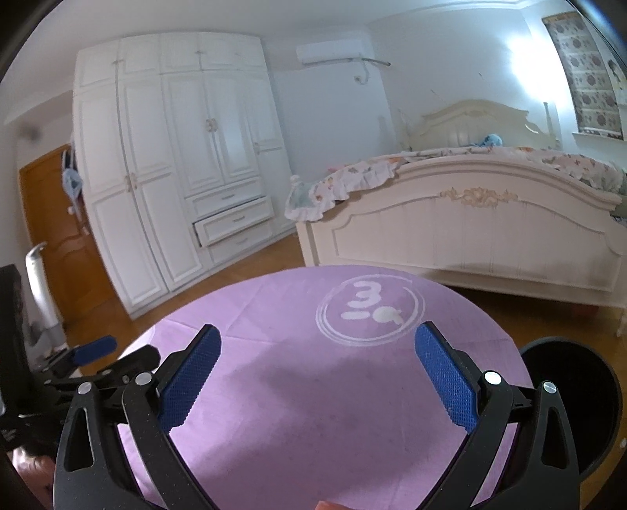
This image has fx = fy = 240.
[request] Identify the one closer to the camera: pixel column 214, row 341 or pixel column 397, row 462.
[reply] pixel column 214, row 341
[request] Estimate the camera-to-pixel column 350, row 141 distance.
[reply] 2.74 metres
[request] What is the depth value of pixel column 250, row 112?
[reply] 2.22 metres
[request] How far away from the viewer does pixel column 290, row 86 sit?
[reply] 2.41 metres
